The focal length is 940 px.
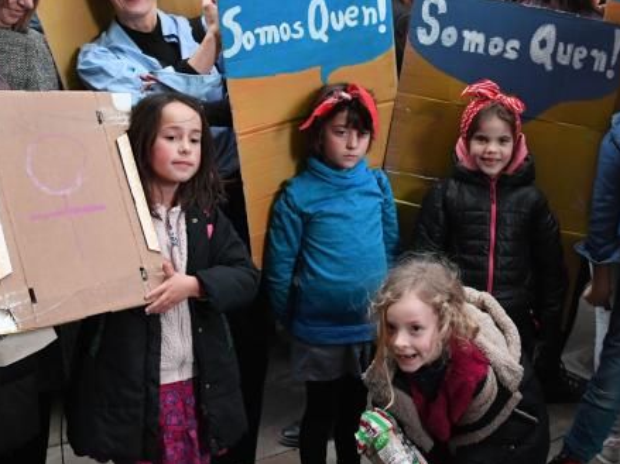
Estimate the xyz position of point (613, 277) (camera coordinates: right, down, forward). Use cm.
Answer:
(111, 17, 336)

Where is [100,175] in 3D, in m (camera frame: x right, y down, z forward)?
(-0.53, -0.15, 2.45)

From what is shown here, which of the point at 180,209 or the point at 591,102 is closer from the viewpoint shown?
the point at 180,209

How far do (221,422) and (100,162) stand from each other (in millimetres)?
852

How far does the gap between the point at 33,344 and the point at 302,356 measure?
1.01 metres

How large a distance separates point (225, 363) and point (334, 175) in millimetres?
730

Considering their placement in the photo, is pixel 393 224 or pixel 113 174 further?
pixel 393 224

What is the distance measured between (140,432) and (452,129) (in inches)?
60.9

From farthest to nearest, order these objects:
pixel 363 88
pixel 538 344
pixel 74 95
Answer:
pixel 538 344 > pixel 363 88 > pixel 74 95

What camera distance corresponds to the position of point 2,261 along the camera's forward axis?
224cm

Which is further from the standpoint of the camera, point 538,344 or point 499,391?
point 538,344

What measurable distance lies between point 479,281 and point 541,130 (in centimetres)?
64

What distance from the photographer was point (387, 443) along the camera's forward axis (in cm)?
268

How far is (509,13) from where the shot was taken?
10.8ft

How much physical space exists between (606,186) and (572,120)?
0.30 metres

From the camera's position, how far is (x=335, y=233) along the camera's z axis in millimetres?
3121

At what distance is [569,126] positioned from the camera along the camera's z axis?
337 cm

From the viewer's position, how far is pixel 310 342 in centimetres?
314

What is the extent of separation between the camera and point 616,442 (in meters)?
3.66

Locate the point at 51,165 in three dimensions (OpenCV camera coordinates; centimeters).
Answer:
(-63, -16, 237)

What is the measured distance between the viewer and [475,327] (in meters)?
2.78

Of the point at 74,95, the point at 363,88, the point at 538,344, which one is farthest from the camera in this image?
the point at 538,344

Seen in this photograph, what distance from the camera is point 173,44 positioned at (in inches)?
132
